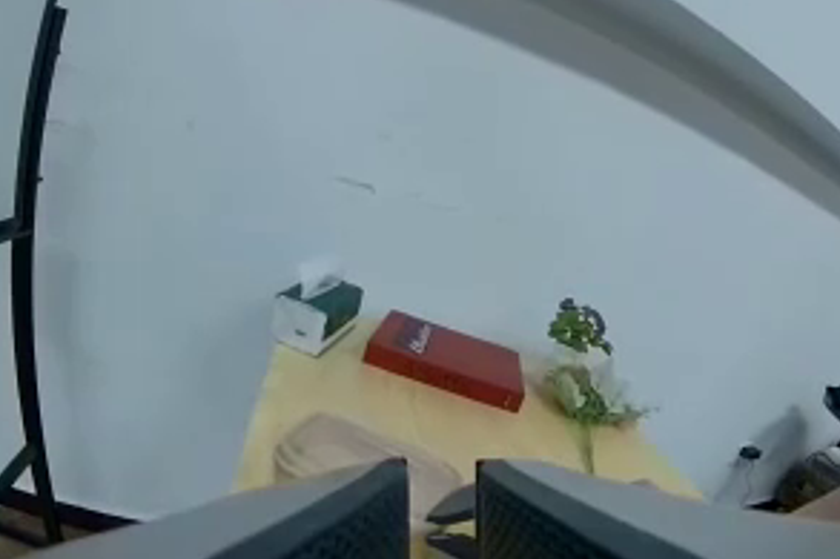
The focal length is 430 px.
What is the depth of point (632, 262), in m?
0.95
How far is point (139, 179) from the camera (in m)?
0.67
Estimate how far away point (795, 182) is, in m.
1.04
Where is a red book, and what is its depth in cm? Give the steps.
Pixel: (417, 351)
Opposite edges: (373, 334), (523, 384)
Size in pixels = sqrt((523 - 373)**2 + (384 - 334)**2) = 158 px
Physical size ~ 24.5 cm
Depth = focal length * physical size / size in pixels = 430 * 24.5 / 158 = 66.7 cm
